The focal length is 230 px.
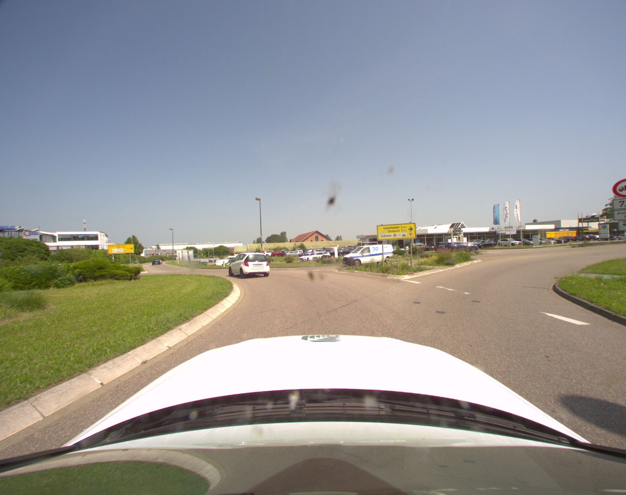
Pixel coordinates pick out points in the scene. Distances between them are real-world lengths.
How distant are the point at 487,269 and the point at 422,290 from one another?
915 centimetres

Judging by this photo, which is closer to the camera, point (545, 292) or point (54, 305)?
point (54, 305)

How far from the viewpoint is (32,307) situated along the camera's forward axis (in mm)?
5609

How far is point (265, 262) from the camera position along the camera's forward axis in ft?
47.1

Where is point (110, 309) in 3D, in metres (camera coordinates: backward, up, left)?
(-5.61, -1.51, 4.94)

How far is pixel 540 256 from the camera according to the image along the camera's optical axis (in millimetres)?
22551

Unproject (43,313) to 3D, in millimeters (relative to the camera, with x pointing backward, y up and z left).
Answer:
(-5209, -1481, 6093)

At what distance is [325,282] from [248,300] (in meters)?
4.63

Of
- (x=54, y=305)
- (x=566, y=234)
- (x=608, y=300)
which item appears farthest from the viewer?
(x=566, y=234)

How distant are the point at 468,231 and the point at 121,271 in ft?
216

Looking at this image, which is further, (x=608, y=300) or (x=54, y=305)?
(x=54, y=305)

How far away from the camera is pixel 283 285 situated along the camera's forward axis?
1030 cm

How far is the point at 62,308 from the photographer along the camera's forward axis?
5715mm

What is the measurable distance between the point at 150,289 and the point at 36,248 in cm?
4030

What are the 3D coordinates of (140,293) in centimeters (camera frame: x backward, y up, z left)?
(-784, -156, 593)

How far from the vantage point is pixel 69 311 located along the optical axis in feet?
17.6

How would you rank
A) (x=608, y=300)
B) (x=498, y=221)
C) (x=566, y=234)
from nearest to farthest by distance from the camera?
(x=608, y=300) < (x=498, y=221) < (x=566, y=234)

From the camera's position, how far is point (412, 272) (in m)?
12.6

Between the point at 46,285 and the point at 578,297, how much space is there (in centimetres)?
1972

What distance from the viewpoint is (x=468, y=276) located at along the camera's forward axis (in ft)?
38.5

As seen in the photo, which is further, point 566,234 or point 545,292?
point 566,234

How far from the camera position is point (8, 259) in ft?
98.8

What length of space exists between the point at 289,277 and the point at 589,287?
12086mm
